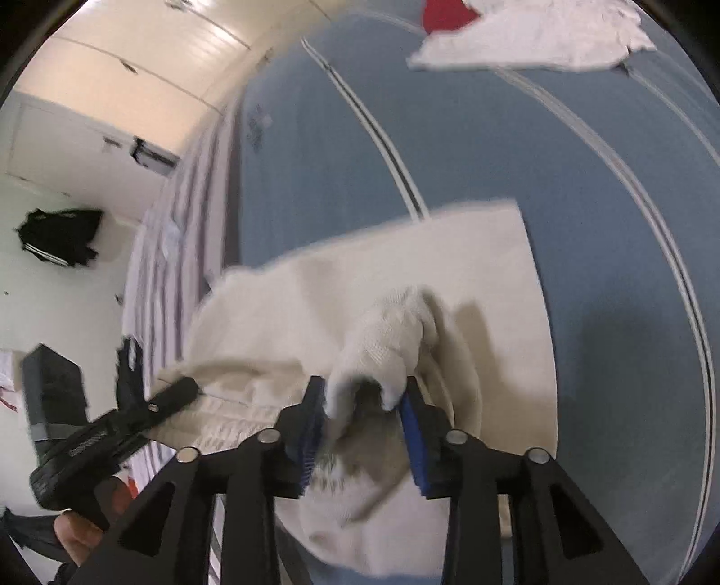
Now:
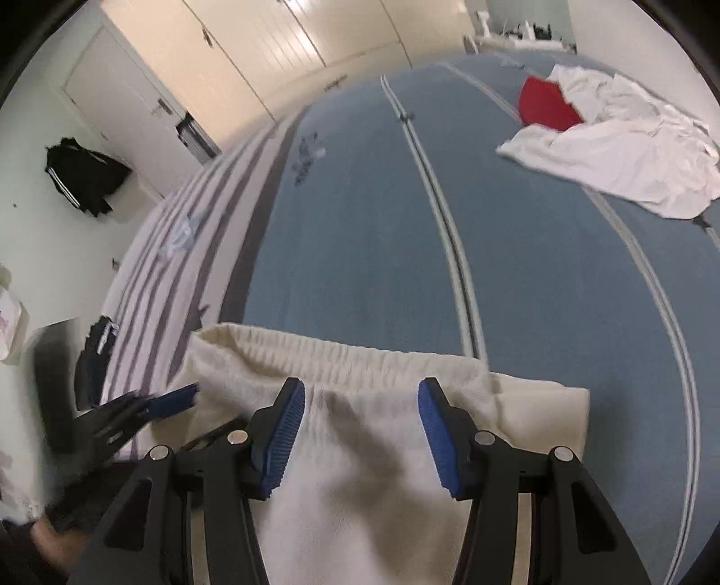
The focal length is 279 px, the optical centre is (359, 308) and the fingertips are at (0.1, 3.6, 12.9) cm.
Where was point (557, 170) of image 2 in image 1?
[463, 62]
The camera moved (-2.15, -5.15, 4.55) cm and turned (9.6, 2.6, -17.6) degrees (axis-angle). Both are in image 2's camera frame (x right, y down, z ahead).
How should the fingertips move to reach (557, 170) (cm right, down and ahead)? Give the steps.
In image 1: (463, 62)
Lens distortion: significant, but it mostly cancels in the depth
Corrected for the turn = (463, 62) rotated by (-9.6, -2.6, 17.6) degrees = (493, 172)
Disparity in x = 493 − 557 = -64 px
Pixels from centre = 493 − 359 = 134 px
Depth = (focal length × move right − pixels from centre × move ahead) ÷ disparity = (279 × (-2.15) − 134 × 4.55) ÷ (-64) = (-599.85 − 609.7) ÷ (-64) = -1209.55 ÷ (-64) = 18.9 cm
Right of the camera ≈ 18.7 cm
Down from the camera ≈ -13.1 cm
From the fingertips = (right, down, depth) − fingertips = (18.7, -13.1, 18.9) − (0.1, 3.6, 12.9) = (18.6, -16.7, 6.0) cm
Would the fingertips close on that exact spot? no
